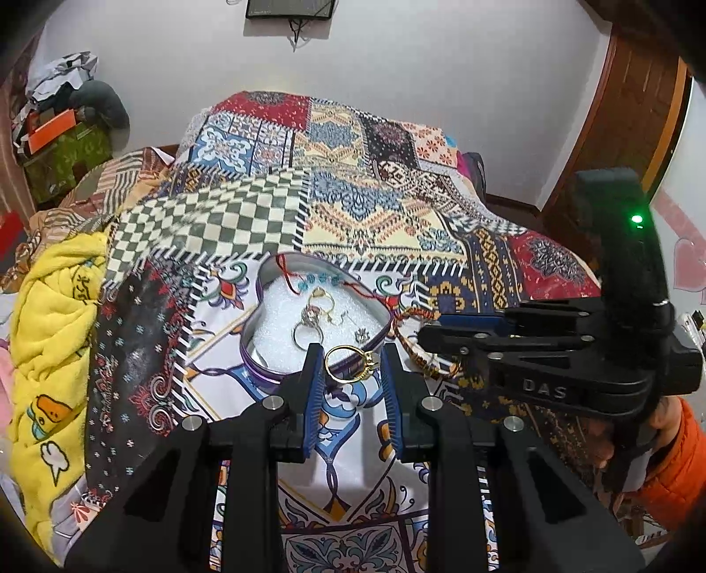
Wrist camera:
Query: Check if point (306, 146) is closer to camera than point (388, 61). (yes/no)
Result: Yes
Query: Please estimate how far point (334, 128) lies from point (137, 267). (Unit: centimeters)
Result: 57.9cm
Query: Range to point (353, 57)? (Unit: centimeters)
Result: 99.8cm
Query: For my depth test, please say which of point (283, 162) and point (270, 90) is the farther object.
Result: Point (270, 90)
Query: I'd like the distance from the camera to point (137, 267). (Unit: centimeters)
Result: 19.5cm
